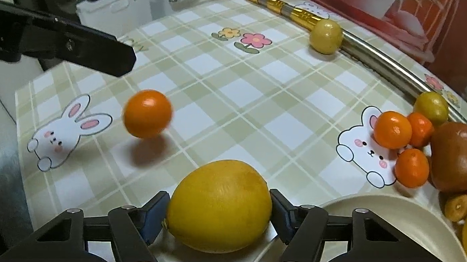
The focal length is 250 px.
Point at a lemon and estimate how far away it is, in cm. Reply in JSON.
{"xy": [219, 206], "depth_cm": 11.7}
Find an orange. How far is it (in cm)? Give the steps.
Position in the image: (147, 113)
Edges: (131, 96), (162, 131)
Size in pixels = √((162 - 131)² + (131 - 96)²) = 47 px
Actual size ≈ 3.5 cm
Distance from the camera = focal length × actual size / size in pixels = 250 × 3.5 / 47 = 18.6 cm
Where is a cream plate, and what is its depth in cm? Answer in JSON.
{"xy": [420, 222], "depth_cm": 14.3}
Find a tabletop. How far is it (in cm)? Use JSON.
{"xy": [263, 91], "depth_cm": 27.8}
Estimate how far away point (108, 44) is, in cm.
11.2
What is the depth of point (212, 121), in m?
0.253
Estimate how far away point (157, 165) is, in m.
0.218
